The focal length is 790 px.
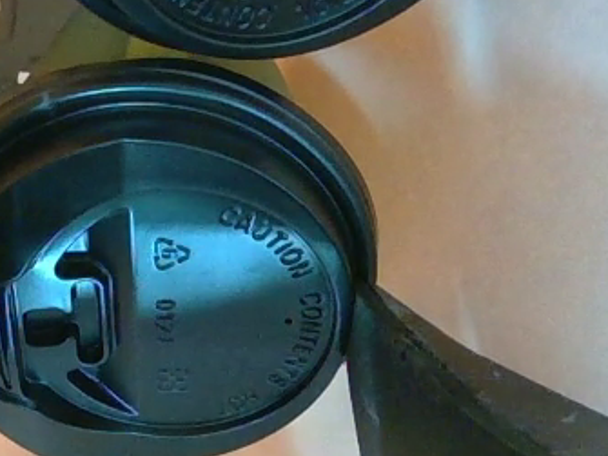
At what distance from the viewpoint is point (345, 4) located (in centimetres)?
12.9

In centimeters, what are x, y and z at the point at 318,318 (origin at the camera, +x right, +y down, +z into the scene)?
(0.2, 1.6, 14.5)

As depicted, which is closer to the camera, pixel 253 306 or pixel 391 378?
pixel 391 378

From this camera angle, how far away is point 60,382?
143mm

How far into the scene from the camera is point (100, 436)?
15.3cm

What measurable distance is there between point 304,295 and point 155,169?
3.5cm

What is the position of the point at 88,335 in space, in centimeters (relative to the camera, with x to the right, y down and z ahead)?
(-3.9, 2.0, 14.0)

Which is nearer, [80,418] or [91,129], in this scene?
[91,129]

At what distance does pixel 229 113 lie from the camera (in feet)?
0.432

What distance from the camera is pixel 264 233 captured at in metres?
0.134

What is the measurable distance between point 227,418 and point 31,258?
0.052 metres

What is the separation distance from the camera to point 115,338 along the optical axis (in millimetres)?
141

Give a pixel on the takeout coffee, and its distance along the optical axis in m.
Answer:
(169, 293), 0.138 m

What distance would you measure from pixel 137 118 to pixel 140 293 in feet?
0.103

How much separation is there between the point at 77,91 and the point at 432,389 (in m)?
0.072

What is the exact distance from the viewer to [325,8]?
0.128m

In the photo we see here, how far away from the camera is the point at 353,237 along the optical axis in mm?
145
